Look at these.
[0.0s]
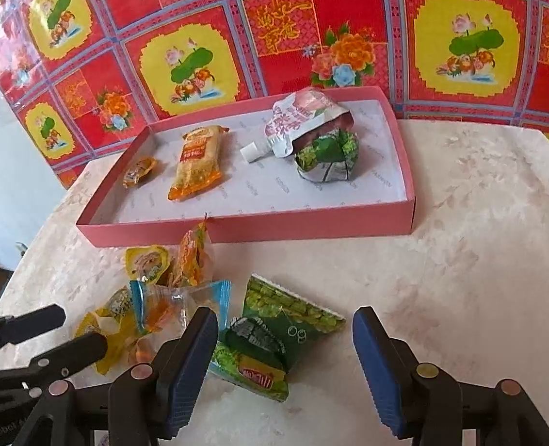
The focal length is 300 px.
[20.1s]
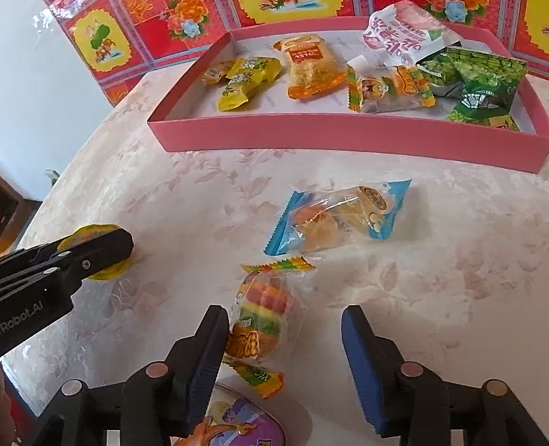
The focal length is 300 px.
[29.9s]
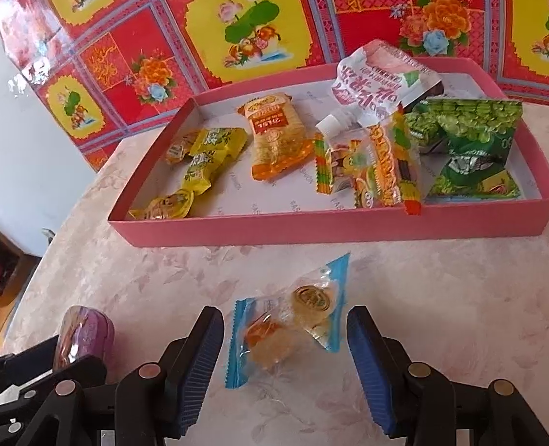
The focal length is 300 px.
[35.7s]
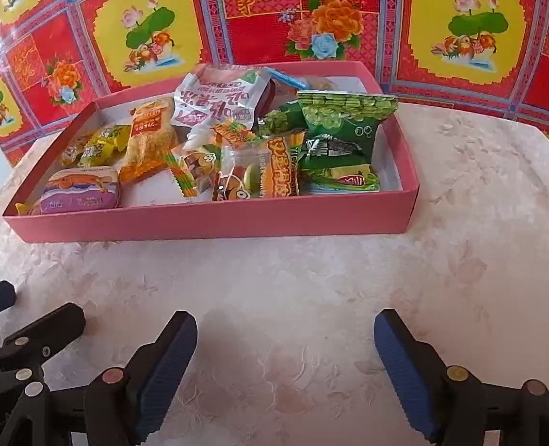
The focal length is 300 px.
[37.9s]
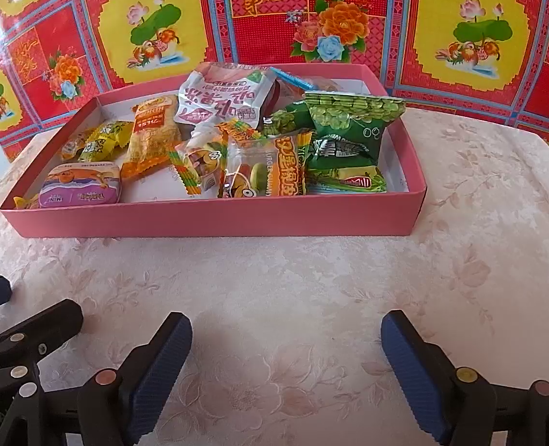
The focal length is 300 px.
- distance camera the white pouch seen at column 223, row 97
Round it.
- Its depth is about 20 centimetres.
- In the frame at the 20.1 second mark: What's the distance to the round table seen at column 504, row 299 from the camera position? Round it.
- Somewhere near 10 centimetres.
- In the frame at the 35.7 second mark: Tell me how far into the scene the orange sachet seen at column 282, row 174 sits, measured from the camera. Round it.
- 15 centimetres, roughly.
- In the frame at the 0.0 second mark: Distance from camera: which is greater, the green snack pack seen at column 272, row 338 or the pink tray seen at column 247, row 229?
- The pink tray is more distant.
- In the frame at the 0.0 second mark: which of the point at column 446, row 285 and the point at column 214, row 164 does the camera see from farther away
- Farther: the point at column 214, row 164
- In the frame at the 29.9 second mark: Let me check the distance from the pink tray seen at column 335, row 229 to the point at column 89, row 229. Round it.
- Approximately 24 centimetres.
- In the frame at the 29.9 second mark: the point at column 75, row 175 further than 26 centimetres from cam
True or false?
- True.
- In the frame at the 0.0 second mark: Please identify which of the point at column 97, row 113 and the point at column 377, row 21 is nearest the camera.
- the point at column 377, row 21
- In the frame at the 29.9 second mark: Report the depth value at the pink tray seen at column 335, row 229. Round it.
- The pink tray seen at column 335, row 229 sits about 15 centimetres away.
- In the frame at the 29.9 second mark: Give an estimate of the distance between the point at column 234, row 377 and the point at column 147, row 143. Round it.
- That's roughly 30 centimetres.
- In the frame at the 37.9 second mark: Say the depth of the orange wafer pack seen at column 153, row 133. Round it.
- The orange wafer pack seen at column 153, row 133 sits about 20 centimetres away.
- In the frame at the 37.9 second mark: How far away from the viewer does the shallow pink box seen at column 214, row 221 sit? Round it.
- Maybe 15 centimetres.
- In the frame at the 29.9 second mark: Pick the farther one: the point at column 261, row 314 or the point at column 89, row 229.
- The point at column 89, row 229 is further.
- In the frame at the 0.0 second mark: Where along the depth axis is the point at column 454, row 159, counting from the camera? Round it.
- That's 22 centimetres.
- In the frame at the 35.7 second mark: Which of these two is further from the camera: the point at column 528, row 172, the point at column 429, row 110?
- The point at column 429, row 110 is further.
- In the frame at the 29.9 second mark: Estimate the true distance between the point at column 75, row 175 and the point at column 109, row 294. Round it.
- Somewhere around 47 centimetres.
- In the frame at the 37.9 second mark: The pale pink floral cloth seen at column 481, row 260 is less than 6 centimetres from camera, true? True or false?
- False.
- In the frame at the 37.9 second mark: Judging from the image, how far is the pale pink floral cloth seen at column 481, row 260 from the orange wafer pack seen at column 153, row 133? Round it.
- The distance is about 22 centimetres.
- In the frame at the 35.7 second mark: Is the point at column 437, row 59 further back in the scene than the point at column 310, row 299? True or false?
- True.
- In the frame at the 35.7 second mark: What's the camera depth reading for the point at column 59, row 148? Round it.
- Roughly 22 centimetres.
